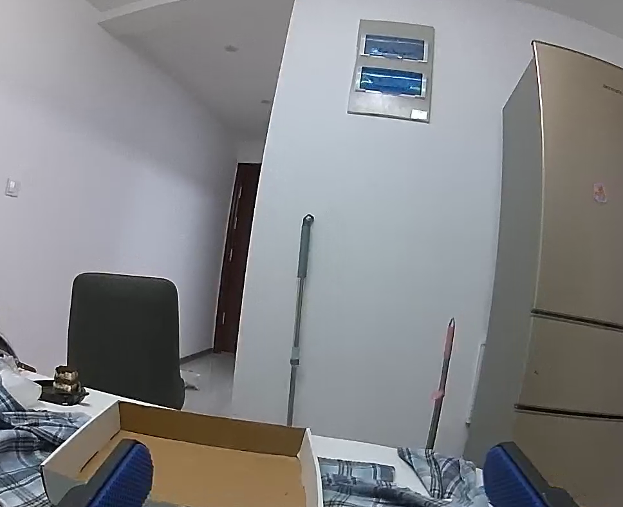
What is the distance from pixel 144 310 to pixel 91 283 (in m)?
0.19

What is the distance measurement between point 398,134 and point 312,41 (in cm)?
60.7

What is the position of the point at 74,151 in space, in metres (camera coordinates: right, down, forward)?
(-1.404, -0.681, 2.025)

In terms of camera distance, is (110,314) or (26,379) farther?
(110,314)

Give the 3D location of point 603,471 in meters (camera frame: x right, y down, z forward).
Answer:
(0.855, 0.577, 0.775)

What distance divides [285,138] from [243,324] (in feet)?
2.55

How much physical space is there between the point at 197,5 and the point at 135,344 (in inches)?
75.22

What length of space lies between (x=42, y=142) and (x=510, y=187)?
2.24 meters

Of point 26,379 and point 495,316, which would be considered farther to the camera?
point 495,316

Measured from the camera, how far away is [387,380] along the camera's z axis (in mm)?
1418

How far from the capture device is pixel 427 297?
4.683 feet

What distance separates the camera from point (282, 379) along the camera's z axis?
148.5 cm

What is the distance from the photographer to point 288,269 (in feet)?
5.04

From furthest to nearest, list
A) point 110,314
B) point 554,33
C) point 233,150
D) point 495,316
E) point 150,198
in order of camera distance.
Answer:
point 233,150, point 150,198, point 554,33, point 495,316, point 110,314

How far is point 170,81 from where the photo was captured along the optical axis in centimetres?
292.9

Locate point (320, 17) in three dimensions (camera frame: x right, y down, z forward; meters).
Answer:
(0.040, -1.128, 1.634)

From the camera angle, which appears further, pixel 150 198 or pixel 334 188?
pixel 150 198

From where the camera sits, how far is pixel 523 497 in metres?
0.07

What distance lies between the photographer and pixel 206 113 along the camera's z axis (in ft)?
11.98

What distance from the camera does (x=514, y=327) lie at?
1.03 metres

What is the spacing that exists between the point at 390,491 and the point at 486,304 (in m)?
1.21

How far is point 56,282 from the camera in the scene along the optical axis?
1991 mm

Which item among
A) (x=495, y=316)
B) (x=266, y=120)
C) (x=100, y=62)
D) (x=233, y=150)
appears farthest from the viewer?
(x=233, y=150)
